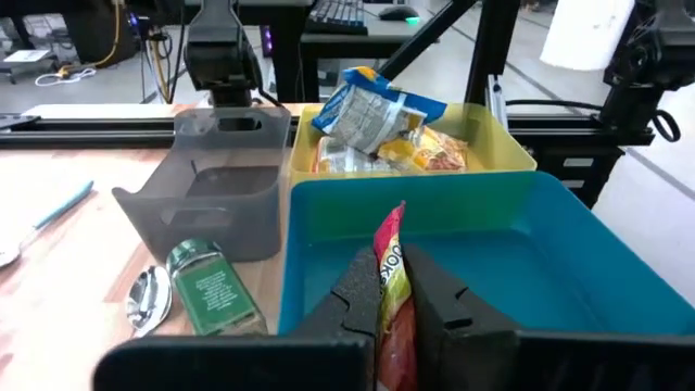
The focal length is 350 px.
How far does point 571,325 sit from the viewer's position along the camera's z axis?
276 millimetres

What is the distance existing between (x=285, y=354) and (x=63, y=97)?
392.3 cm

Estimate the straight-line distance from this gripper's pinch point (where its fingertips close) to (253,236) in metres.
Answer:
0.222

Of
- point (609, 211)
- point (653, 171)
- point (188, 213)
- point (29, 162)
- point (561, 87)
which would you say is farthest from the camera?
point (561, 87)

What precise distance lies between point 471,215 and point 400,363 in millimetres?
308

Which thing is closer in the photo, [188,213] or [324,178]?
[188,213]

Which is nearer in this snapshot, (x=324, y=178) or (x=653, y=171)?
(x=324, y=178)

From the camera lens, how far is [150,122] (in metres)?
0.548

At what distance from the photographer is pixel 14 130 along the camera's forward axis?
53.0 cm

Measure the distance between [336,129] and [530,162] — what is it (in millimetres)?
211

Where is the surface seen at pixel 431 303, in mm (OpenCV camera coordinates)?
(16, 20, 68)

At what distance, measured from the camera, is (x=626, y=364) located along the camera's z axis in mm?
36

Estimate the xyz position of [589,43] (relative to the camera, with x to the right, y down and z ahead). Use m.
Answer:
(2.351, -1.527, 3.427)

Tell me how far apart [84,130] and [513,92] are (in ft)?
10.648

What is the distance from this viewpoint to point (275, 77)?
0.973 meters

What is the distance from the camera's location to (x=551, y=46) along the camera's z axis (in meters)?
3.600

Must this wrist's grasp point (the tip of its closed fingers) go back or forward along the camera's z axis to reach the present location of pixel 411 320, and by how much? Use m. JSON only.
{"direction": "back", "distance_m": 0.034}

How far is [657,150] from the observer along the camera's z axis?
2.362m

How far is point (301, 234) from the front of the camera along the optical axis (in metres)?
0.333

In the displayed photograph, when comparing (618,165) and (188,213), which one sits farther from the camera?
(618,165)

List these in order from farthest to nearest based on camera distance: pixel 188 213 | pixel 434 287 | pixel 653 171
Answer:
1. pixel 653 171
2. pixel 188 213
3. pixel 434 287

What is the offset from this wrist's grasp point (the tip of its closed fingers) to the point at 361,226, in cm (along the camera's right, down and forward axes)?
(0.0, 0.8, 24.2)

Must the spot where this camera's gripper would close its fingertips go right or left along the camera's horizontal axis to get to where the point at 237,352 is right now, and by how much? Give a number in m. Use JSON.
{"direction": "left", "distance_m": 0.022}

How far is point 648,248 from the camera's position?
62.68 inches

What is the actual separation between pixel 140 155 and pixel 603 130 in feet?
2.272

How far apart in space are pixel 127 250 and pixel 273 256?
5.70 inches

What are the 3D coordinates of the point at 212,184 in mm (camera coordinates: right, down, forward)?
(-173, -19, 440)
